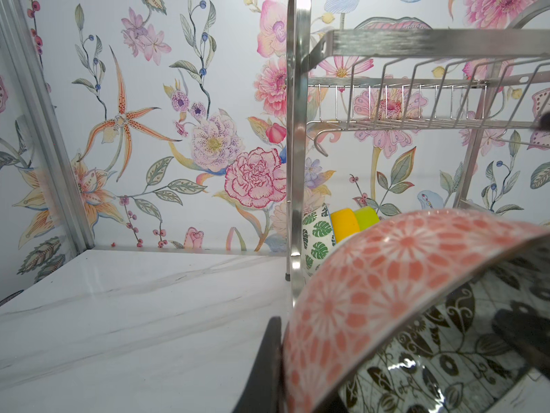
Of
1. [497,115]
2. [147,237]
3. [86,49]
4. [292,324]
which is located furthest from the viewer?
[147,237]

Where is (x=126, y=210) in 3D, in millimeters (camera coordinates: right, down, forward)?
(-360, 9, 591)

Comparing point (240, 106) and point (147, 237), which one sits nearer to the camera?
point (240, 106)

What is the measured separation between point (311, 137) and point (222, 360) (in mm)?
401

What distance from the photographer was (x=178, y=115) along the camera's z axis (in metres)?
0.504

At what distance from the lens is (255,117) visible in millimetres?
490

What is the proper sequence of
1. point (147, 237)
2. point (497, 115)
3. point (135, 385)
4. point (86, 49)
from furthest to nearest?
1. point (147, 237)
2. point (86, 49)
3. point (497, 115)
4. point (135, 385)

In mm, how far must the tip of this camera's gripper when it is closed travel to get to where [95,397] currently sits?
323

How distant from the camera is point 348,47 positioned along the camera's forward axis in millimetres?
124

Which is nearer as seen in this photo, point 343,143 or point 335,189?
point 343,143

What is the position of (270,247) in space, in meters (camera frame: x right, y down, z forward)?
(-0.010, 0.095, 0.582)

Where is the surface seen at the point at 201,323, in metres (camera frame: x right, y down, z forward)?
(-0.112, 0.168, 0.371)

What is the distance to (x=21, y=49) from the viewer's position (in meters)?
0.467

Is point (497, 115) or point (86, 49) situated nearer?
point (497, 115)

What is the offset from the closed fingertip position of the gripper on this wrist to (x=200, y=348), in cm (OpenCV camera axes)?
(-10.7, 13.4, 23.8)

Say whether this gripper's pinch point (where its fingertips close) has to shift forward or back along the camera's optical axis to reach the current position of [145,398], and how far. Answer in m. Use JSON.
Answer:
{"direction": "forward", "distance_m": 0.186}

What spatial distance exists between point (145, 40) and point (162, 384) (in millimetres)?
542

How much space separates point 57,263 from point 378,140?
776mm

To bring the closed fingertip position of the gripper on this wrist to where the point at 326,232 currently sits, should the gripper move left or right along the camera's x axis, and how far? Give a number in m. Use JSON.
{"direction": "right", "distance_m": 0.066}

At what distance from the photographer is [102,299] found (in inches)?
16.85

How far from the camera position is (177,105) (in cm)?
49.8

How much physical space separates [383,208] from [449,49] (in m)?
0.443

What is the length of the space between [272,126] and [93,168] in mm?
424

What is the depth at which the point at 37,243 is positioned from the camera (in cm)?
53.5

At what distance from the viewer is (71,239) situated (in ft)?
1.962

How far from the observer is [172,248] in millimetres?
612

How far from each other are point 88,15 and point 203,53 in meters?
0.221
